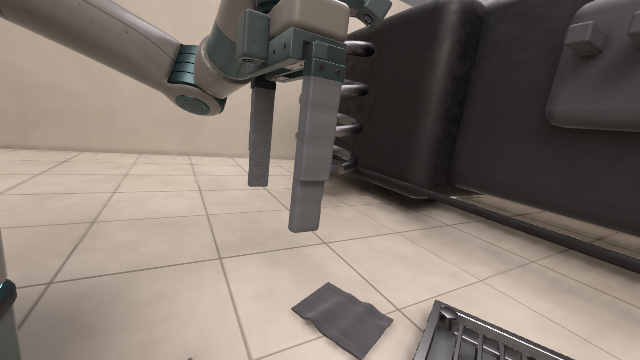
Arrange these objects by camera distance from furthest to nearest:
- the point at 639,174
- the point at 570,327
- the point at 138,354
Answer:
the point at 639,174, the point at 570,327, the point at 138,354

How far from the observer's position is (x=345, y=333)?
0.467 m

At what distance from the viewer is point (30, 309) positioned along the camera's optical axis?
0.445 m

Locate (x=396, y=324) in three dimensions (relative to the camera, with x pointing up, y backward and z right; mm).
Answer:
(-289, -513, 153)

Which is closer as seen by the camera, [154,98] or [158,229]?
[158,229]

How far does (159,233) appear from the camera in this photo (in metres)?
0.761

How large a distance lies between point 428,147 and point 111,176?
150.1 centimetres

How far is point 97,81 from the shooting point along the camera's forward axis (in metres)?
1.685

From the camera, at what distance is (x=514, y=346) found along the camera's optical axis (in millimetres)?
463

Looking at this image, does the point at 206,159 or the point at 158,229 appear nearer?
the point at 158,229

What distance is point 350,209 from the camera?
47.14 inches

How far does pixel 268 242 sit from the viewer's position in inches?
30.95

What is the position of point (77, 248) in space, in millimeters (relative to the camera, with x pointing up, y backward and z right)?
(-171, -638, -604)

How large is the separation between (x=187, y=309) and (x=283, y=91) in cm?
208.1

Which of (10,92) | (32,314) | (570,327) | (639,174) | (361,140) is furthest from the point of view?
(10,92)

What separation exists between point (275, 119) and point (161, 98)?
0.878 meters

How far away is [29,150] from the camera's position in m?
1.594

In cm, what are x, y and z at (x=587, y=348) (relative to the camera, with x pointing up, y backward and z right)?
(-33.5, -51.0, 53.2)

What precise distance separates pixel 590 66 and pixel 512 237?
679 mm

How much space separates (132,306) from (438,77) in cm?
118.1

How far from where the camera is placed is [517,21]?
3.017ft

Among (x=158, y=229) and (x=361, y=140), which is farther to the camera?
(x=361, y=140)

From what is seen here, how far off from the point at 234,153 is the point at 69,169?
107.5 centimetres
